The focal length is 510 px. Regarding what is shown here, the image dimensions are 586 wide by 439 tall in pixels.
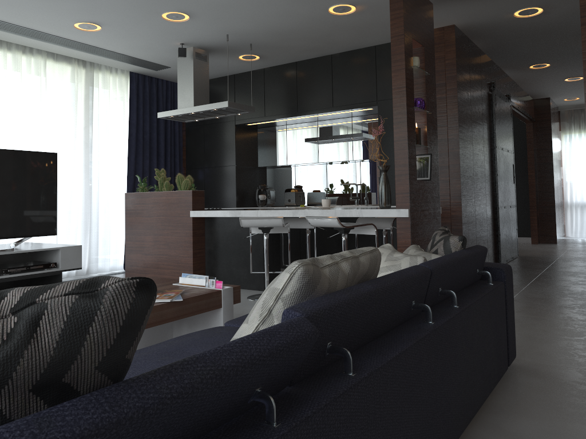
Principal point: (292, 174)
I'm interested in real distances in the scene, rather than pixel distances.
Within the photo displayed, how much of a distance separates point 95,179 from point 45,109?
997 millimetres

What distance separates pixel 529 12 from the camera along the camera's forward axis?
4.70 m

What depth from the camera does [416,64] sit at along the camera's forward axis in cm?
398

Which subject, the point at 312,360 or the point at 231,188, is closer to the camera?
the point at 312,360

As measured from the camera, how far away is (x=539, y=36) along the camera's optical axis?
544 cm

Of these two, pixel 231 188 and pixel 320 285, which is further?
pixel 231 188

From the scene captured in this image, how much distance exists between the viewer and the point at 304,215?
167 inches

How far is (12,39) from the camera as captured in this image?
17.0 ft

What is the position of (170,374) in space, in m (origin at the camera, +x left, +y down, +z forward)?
(0.17, 0.28, 0.72)

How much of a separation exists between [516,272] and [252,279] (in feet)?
9.56

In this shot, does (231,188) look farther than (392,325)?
Yes

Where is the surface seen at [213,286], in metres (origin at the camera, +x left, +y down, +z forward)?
(0.47, 0.66, 2.97)

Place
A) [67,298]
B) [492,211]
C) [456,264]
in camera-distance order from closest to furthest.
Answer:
[67,298] < [456,264] < [492,211]

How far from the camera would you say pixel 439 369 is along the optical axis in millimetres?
1552

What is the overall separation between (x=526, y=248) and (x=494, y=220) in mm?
2517

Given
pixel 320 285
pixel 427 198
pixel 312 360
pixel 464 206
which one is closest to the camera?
pixel 312 360

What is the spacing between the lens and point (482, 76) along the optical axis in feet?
19.3

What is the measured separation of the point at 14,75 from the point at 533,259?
21.6ft

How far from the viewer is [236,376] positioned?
807mm

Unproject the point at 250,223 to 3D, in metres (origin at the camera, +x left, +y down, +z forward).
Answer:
(0.36, 0.41, 4.23)

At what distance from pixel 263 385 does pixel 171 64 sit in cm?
579

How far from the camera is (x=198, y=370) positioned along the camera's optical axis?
75 centimetres

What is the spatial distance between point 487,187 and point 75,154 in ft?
15.8
